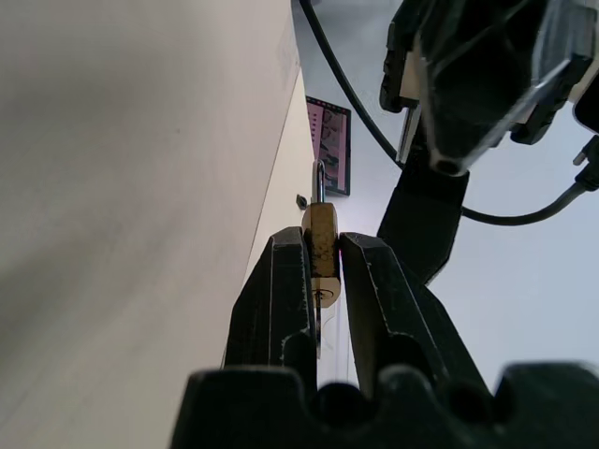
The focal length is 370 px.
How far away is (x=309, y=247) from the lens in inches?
3.93

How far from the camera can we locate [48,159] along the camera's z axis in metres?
0.129

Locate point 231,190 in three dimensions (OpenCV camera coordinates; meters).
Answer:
(-0.051, -0.028, 0.302)

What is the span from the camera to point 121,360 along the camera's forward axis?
17.0 centimetres

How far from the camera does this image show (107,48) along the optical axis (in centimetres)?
15.6

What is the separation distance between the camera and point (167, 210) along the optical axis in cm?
20.5

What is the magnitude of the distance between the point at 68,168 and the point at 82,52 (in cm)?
4.7

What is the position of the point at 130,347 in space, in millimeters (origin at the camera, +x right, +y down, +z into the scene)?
(-79, 59, 177)

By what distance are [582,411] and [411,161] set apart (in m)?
0.110

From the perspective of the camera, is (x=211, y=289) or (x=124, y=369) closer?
(x=124, y=369)

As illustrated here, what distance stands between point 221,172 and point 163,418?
166 millimetres

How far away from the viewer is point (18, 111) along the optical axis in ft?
0.385

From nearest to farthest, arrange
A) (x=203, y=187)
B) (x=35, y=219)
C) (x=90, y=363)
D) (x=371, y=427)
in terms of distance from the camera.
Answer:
1. (x=371, y=427)
2. (x=35, y=219)
3. (x=90, y=363)
4. (x=203, y=187)

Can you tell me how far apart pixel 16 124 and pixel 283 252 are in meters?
0.101

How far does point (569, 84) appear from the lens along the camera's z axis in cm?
10.9

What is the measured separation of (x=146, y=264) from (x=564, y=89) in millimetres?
186

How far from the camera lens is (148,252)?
0.188 metres

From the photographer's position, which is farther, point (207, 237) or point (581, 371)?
point (207, 237)

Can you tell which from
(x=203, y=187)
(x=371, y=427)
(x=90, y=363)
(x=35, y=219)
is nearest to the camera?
(x=371, y=427)

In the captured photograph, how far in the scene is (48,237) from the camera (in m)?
0.129

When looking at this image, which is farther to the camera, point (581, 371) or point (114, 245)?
point (114, 245)

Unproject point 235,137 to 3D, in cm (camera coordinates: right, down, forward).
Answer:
(-4.9, -7.2, 30.5)

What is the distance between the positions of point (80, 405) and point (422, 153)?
169 mm
